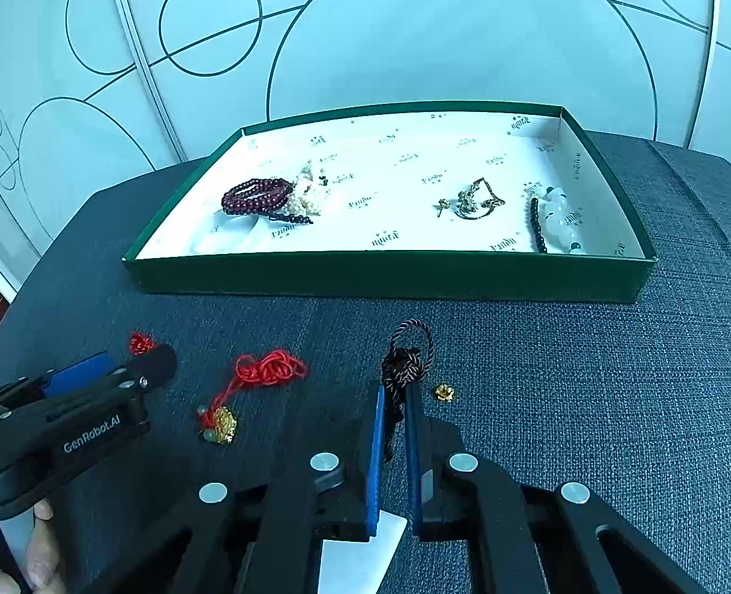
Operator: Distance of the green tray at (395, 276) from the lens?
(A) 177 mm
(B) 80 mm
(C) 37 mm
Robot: (A) 177 mm
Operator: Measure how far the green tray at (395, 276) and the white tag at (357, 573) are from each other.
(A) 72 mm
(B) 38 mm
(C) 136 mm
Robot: (C) 136 mm
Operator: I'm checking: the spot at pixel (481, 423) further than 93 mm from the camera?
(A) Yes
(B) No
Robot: (A) Yes
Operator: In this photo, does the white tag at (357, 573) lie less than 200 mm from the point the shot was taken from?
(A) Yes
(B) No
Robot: (A) Yes
